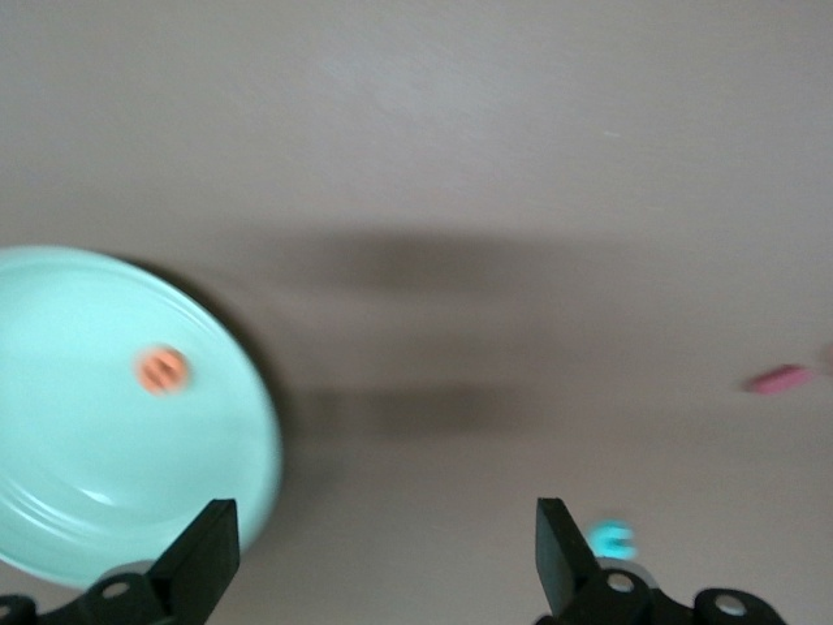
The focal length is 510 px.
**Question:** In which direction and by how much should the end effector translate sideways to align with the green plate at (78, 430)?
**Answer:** Left: 18.8 cm.

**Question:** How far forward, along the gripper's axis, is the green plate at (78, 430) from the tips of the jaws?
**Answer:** 12.4 cm.

